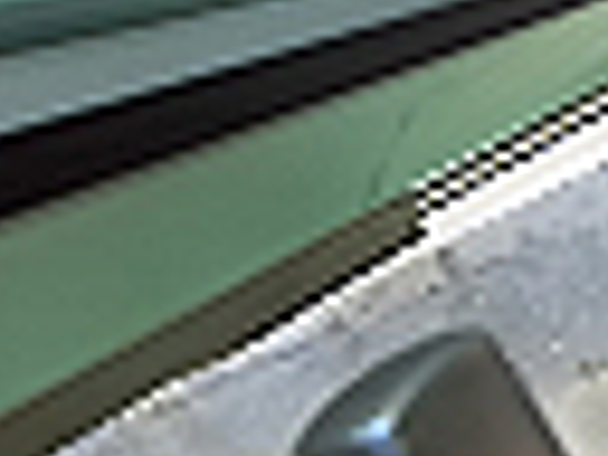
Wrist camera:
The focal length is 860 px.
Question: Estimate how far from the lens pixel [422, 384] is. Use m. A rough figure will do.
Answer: 0.15

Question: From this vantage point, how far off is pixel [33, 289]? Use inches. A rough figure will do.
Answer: 7

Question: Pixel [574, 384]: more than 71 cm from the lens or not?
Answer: Yep

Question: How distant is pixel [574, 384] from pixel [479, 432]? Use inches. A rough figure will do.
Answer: 48

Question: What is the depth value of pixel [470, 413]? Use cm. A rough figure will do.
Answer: 15

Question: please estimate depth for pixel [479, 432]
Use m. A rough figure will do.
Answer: 0.15

